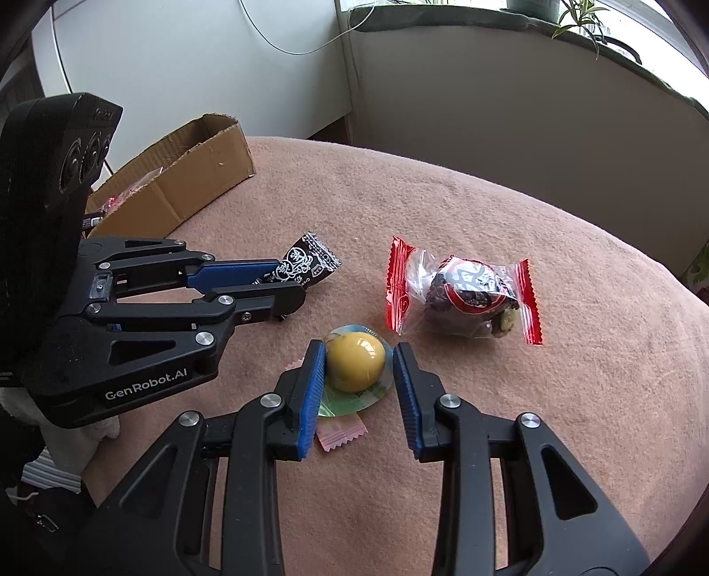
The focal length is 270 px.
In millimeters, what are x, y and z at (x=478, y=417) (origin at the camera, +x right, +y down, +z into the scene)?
(36, 41, 68)

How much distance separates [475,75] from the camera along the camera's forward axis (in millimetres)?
424

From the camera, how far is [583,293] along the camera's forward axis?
0.135 meters

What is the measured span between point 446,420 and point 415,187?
0.610 feet

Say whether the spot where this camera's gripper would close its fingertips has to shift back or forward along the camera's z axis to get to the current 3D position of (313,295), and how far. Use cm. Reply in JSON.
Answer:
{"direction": "forward", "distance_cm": 3.4}

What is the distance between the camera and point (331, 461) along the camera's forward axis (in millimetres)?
106

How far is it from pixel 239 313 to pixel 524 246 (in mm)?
181

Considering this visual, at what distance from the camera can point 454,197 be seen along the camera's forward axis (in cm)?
20.0

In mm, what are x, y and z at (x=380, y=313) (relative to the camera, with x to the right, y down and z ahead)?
(13, 18, 150)

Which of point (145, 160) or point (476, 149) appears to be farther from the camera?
point (476, 149)

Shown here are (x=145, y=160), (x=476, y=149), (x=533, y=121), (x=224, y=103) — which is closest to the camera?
(x=145, y=160)

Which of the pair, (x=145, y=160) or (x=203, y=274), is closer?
(x=203, y=274)

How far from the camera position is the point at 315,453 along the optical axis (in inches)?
4.27

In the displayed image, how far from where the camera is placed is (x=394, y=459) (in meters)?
0.104

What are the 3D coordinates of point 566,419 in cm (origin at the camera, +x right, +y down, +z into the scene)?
(10.9, 7.3, 9.6)

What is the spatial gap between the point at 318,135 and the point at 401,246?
71.7cm

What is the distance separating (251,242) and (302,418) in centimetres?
15.9

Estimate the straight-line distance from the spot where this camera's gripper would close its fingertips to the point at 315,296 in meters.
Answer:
0.050

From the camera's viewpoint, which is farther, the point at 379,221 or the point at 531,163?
the point at 531,163

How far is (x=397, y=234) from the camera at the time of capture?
0.184 meters

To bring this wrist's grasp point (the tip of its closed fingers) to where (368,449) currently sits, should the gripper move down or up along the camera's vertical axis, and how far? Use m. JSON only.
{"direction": "down", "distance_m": 0.041}

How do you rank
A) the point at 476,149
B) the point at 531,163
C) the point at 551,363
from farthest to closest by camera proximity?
the point at 476,149 → the point at 531,163 → the point at 551,363

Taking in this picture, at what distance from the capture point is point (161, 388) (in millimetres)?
68

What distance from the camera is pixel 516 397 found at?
0.111 metres

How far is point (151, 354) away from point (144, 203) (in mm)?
192

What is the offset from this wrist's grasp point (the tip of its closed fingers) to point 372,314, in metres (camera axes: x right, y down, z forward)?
(0.008, -0.017, 0.021)

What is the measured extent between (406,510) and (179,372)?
4.28 inches
